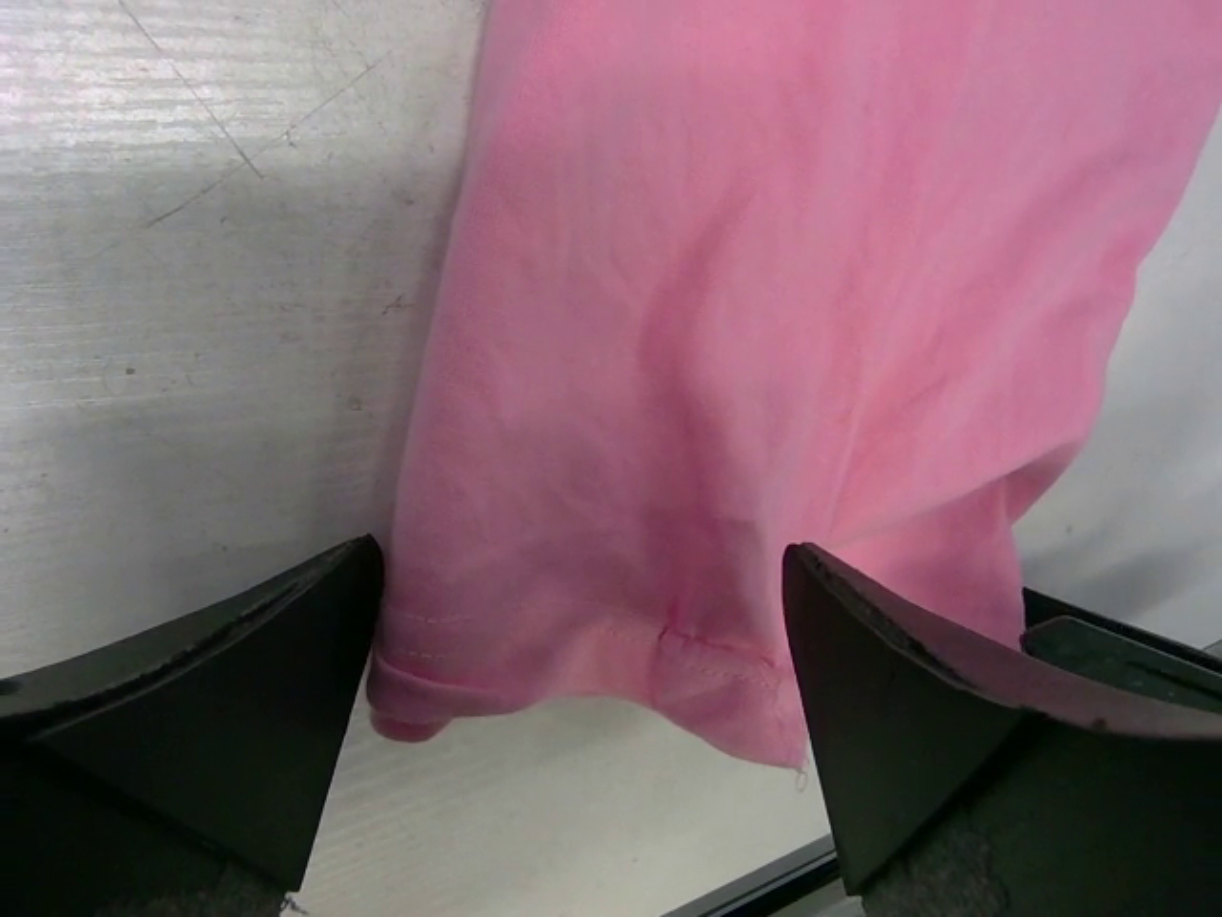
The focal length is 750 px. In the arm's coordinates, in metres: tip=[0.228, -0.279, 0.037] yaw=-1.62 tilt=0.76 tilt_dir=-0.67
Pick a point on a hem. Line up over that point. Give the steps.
Hem: pixel (573, 660)
Spot straight below the gripper: (556, 533)
Error right in the image ≈ 0.002 m
Error up in the image ≈ -0.029 m
Image right, in the arm's axes = (cos(yaw), sin(yaw)) = (cos(-1.62), sin(-1.62)) = (-0.049, -0.999)
Image up, in the arm's axes = (-sin(yaw), cos(yaw)) = (0.999, -0.049)
Move = error right × image right + error up × image up = 0.002 × (-0.049, -0.999) + (-0.029) × (0.999, -0.049) = (-0.029, -0.001) m
Target = tip + move = (0.228, -0.279) + (-0.029, -0.001) = (0.199, -0.280) m
Length of the move = √((-0.029)² + (-0.001)²) = 0.029 m
Lined up before moving (within 0.02 m)? 0.029 ≥ 0.02, so no
